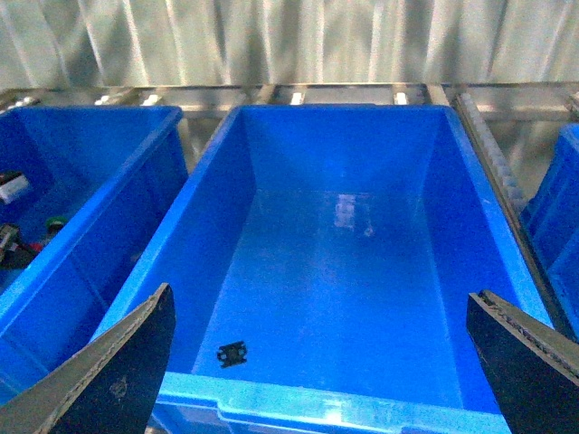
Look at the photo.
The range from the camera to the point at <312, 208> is 68.5 cm.
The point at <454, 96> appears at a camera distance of 94.8 cm.
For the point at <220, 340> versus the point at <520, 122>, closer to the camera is the point at <220, 340>.
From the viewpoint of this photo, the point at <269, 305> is 51.2 cm away.
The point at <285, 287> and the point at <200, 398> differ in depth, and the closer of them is the point at <200, 398>.
